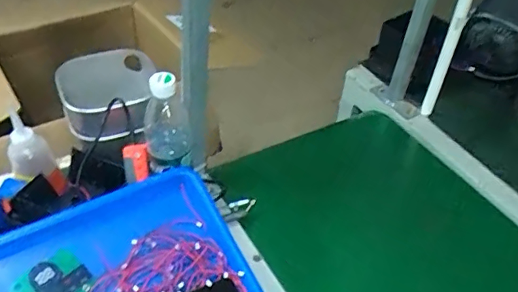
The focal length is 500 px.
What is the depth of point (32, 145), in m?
0.692
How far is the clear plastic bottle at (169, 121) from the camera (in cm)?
68.4
